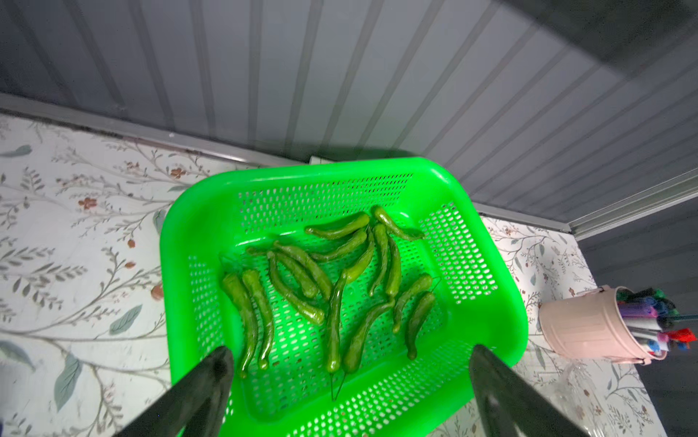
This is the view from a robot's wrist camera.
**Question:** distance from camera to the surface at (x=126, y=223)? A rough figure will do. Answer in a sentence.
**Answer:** The range from the camera to the surface at (x=126, y=223) is 278 mm.

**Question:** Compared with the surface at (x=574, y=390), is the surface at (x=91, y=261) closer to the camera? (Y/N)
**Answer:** Y

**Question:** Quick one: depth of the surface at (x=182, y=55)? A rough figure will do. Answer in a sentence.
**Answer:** Along the camera's viewing axis, the surface at (x=182, y=55) is 271 mm out.

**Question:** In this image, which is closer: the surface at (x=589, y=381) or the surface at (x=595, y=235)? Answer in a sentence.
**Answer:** In this photo, of the surface at (x=589, y=381) and the surface at (x=595, y=235), the one closer to the camera is the surface at (x=589, y=381).

